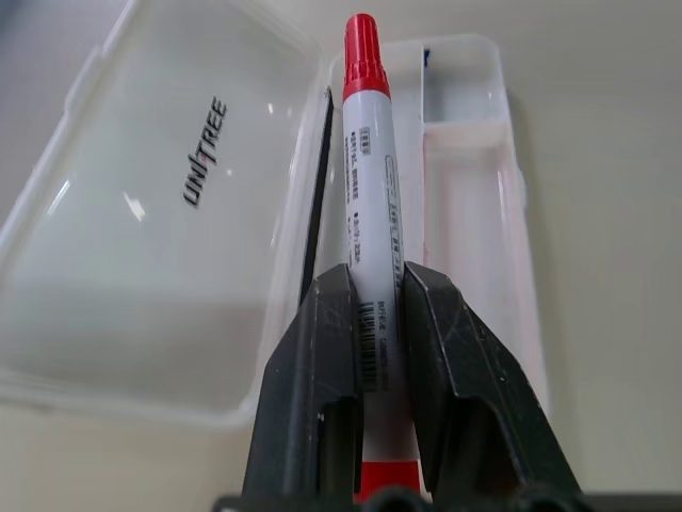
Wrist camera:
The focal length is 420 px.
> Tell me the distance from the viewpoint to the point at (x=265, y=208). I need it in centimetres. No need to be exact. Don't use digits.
eighteen centimetres
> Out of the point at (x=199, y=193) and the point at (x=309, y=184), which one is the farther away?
the point at (x=309, y=184)
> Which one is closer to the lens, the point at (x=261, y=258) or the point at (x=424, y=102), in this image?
the point at (x=261, y=258)
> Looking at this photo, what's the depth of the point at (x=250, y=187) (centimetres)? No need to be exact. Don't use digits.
seventeen centimetres
